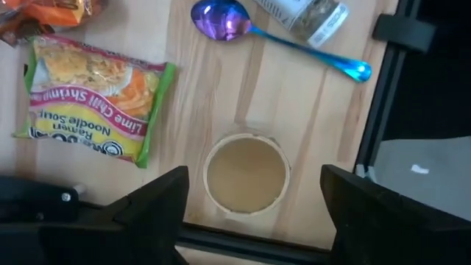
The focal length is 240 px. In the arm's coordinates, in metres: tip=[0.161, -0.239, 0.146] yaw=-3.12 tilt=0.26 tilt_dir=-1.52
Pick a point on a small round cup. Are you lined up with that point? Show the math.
Small round cup: pixel (245, 174)
Spot straight below the gripper: (253, 157)
Offset right in the image ≈ -0.005 m
Offset up in the image ≈ -0.012 m
Image right, in the arm's axes = (cos(yaw), sin(yaw)) = (cos(-3.12), sin(-3.12)) = (-1.000, -0.022)
Image up, in the arm's axes = (-sin(yaw), cos(yaw)) = (0.022, -1.000)
Move = offset right · image right + offset up · image up = -0.005 · (-1.000, -0.022) + (-0.012) · (0.022, -1.000) = (0.005, 0.012) m
New position = tip + move = (0.161, -0.239) + (0.005, 0.012) = (0.166, -0.227) m
Distance to move = √(0.005² + 0.012²) = 0.013 m
Lined up (within 0.02 m)? 0.013 < 0.02, so yes
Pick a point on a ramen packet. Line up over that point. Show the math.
Ramen packet: pixel (93, 99)
Spot straight below the gripper: (253, 157)
Offset right in the image ≈ -0.147 m
Offset up in the image ≈ 0.043 m
Image right, in the arm's axes = (cos(yaw), sin(yaw)) = (cos(-3.12), sin(-3.12)) = (-1.000, -0.022)
Image up, in the arm's axes = (-sin(yaw), cos(yaw)) = (0.022, -1.000)
Move = offset right · image right + offset up · image up = -0.147 · (-1.000, -0.022) + 0.043 · (0.022, -1.000) = (0.148, -0.040) m
New position = tip + move = (0.161, -0.239) + (0.148, -0.040) = (0.309, -0.279) m
Distance to move = √(0.148² + (-0.040)²) = 0.153 m
Lined up already (within 0.02 m)? 0.153 ≥ 0.02, so no
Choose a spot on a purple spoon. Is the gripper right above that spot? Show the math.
Purple spoon: pixel (220, 18)
Spot straight below the gripper: (253, 157)
Offset right in the image ≈ -0.028 m
Offset up in the image ≈ 0.125 m
Image right, in the arm's axes = (cos(yaw), sin(yaw)) = (cos(-3.12), sin(-3.12)) = (-1.000, -0.022)
Image up, in the arm's axes = (-sin(yaw), cos(yaw)) = (0.022, -1.000)
Move = offset right · image right + offset up · image up = -0.028 · (-1.000, -0.022) + 0.125 · (0.022, -1.000) = (0.031, -0.124) m
New position = tip + move = (0.161, -0.239) + (0.031, -0.124) = (0.192, -0.363) m
Distance to move = √(0.031² + (-0.124)²) = 0.128 m
Lined up (within 0.02 m)? 0.128 ≥ 0.02, so no
